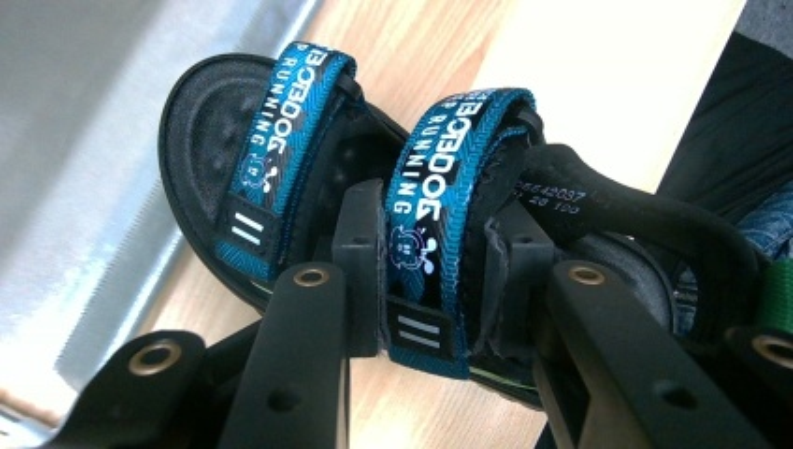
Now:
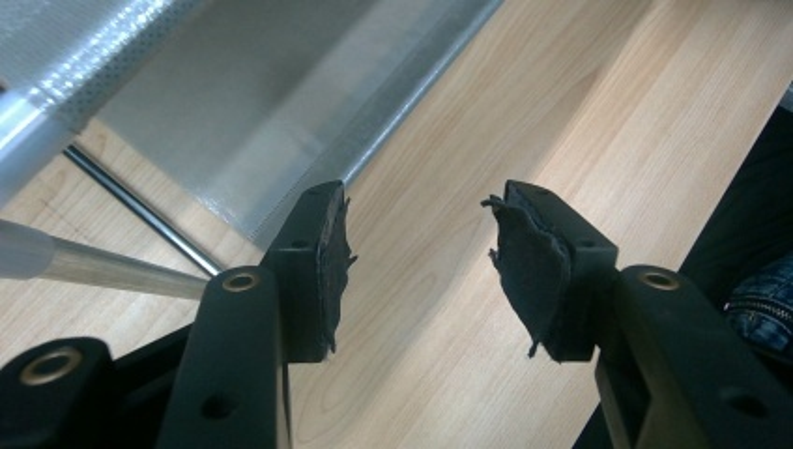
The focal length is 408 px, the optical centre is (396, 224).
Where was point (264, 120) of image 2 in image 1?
[41, 203]
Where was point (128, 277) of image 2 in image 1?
out of view
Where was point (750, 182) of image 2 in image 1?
[700, 137]
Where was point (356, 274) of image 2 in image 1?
hidden
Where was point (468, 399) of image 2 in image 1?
out of view
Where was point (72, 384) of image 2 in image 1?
on the gripper
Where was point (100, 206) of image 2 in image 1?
out of view
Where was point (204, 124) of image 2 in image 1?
out of view
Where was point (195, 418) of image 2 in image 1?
on the gripper
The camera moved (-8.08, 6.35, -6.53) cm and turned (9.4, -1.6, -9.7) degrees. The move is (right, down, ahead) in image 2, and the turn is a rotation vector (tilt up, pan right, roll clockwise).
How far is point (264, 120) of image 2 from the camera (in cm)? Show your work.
In image 1: (41, 203)
Lens distortion: small
Without the rotation = (41, 203) rotated by (-9.4, 1.6, 9.7) degrees = (66, 212)
Disparity in x = 66 - 264 = -198 px
Pixels from centre = 66 - 396 = -330 px
Depth = (focal length * move right - pixels from centre * move ahead) / disparity = (408 * (-8.08) - (-330) * (-6.53)) / (-198) = (-3296.64 - 2154.9) / (-198) = -5451.54 / (-198) = 27.5 cm
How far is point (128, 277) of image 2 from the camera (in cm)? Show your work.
In image 1: out of view, so can't triangulate
Depth by eye: about 11.6 cm
